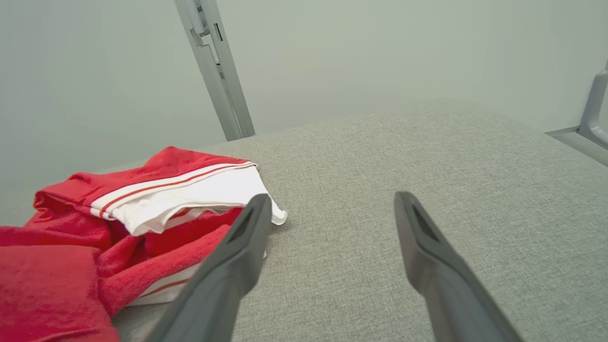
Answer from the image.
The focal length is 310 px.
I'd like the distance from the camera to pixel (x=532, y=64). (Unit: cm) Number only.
75.6
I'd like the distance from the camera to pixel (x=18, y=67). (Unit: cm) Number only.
65.1
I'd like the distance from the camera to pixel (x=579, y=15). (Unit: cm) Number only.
69.8
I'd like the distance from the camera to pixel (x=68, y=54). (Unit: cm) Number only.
65.0
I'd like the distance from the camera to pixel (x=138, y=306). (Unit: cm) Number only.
22.6
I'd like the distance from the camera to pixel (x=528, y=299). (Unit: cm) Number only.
18.4
